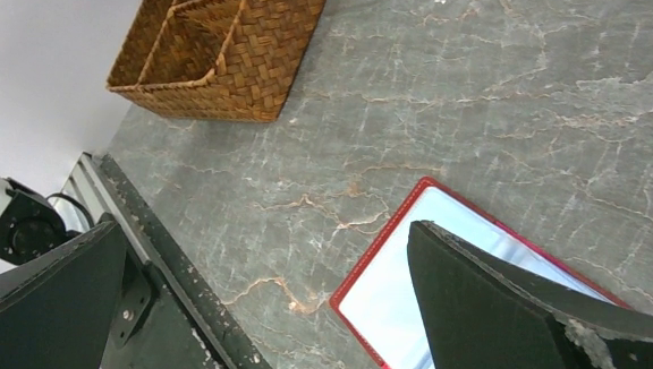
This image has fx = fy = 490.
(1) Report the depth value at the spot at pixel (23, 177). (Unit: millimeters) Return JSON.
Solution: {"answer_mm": 713}
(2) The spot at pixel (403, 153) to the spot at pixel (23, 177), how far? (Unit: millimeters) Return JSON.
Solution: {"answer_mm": 645}
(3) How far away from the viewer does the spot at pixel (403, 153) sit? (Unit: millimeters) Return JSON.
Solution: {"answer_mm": 335}
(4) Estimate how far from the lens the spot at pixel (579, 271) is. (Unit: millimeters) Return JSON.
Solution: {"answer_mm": 242}
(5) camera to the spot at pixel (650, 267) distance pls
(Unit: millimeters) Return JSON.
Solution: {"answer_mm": 226}
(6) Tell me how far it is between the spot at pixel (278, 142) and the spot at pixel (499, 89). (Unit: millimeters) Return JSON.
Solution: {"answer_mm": 192}
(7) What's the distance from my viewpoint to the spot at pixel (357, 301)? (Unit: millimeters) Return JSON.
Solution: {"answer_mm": 306}
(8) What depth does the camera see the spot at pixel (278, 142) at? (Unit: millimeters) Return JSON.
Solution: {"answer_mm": 430}
